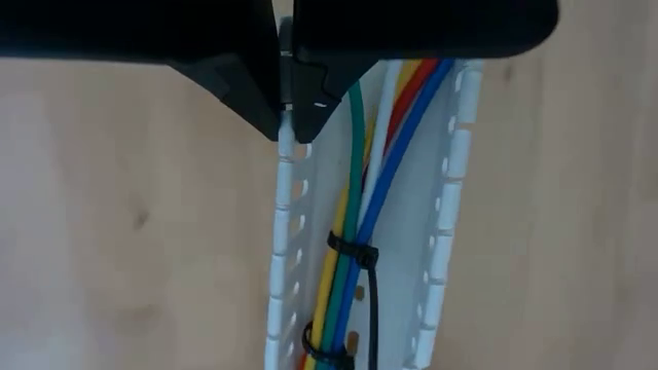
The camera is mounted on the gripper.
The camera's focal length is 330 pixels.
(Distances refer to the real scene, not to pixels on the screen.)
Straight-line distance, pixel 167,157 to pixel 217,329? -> Approximately 0.090 m.
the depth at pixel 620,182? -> About 0.154 m from the camera.
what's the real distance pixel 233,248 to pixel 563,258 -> Around 0.160 m.
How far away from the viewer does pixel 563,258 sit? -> Roughly 0.161 m from the viewpoint.
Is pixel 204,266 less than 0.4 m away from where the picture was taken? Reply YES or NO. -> YES
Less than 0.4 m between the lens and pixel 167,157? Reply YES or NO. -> YES
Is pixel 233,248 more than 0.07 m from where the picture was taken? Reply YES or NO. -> YES
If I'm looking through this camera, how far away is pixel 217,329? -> Looks like 0.170 m.
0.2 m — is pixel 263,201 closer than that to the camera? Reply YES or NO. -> YES
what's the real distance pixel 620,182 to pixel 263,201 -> Estimated: 0.167 m.
